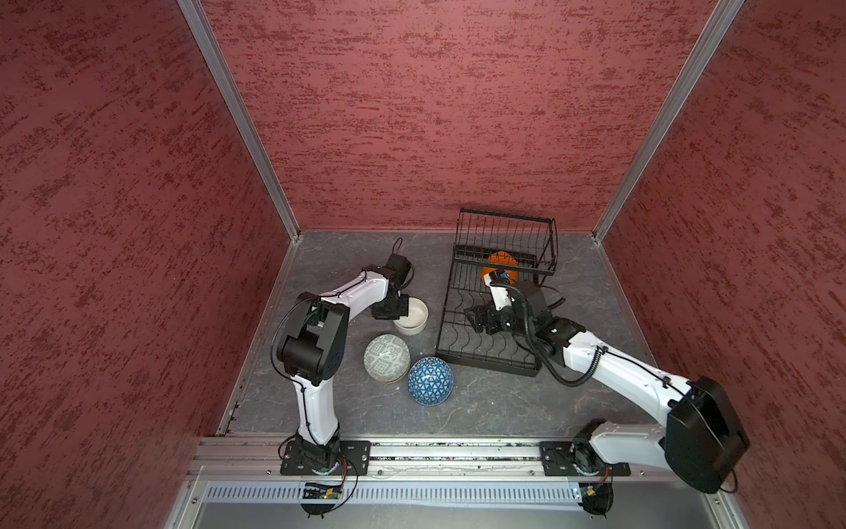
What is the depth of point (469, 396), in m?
0.850
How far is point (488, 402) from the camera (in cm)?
84.0
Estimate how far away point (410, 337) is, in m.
0.959
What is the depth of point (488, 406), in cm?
83.5
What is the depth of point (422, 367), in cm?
84.4
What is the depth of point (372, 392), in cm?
85.5
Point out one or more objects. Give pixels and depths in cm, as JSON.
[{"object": "green patterned ceramic bowl", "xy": [387, 358], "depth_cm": 87.0}, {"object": "blue patterned ceramic bowl", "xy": [430, 380], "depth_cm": 84.5}]
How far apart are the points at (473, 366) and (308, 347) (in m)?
0.508
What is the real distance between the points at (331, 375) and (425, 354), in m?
0.421
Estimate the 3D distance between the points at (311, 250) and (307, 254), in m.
0.022
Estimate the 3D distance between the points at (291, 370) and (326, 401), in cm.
10.4
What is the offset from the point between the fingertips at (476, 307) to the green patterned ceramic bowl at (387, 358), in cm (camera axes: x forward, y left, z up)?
2.9, 23.9, -14.4
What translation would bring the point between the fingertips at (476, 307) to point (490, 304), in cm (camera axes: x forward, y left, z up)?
-8.0, -2.2, 1.7
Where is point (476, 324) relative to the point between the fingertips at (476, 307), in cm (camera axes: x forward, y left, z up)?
-9.2, 1.4, -2.9
